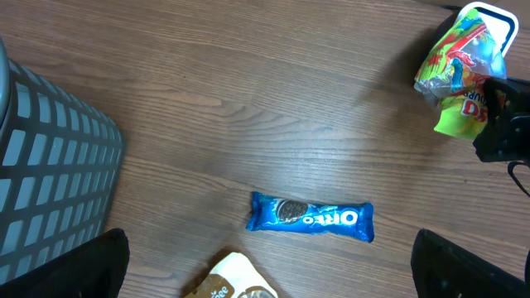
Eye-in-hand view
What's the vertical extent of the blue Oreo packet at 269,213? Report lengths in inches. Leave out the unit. 1.6
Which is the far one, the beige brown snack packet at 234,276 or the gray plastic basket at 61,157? beige brown snack packet
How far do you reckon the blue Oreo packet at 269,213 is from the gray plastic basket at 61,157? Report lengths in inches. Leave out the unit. 10.2
